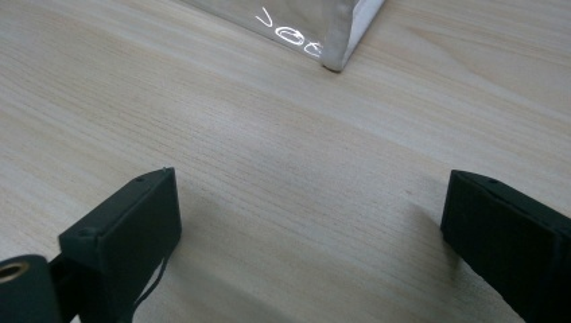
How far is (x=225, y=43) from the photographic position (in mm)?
141

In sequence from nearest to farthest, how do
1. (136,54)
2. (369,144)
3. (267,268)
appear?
(267,268) < (369,144) < (136,54)

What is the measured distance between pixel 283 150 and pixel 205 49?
67 millimetres

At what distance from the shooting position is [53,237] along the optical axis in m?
0.097

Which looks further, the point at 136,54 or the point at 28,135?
the point at 136,54

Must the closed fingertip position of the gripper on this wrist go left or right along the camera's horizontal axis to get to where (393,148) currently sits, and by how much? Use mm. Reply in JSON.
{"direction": "right", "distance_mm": 34}

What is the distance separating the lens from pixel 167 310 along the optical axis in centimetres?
8.8

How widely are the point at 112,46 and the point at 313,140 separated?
10.8cm

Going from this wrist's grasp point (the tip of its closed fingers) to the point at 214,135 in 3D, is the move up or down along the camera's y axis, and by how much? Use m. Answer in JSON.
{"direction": "up", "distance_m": 0.019}

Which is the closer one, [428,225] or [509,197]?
[509,197]

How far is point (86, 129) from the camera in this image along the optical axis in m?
0.118

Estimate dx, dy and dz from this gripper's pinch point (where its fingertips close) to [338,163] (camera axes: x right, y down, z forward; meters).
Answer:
(0.012, -0.008, -0.002)

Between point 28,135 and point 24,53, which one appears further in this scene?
point 24,53

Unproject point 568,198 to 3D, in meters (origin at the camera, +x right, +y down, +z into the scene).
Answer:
(0.102, 0.013, 0.104)

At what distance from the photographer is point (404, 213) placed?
4.01 inches

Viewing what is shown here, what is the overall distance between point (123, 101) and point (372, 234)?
4.48 inches

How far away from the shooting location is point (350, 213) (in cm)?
10.2

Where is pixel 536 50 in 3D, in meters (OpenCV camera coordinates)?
(0.121, -0.054, 0.139)

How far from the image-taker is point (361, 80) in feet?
0.427

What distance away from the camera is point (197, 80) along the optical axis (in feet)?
0.427

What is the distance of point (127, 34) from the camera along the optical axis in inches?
5.67

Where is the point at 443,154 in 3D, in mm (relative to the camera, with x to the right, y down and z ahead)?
(62, -3, 113)

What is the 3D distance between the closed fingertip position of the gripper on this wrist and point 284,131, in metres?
0.023

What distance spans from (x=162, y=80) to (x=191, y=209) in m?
0.064

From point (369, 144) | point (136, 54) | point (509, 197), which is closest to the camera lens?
point (509, 197)

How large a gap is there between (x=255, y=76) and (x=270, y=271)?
0.083 metres

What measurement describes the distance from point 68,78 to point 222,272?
0.113 m
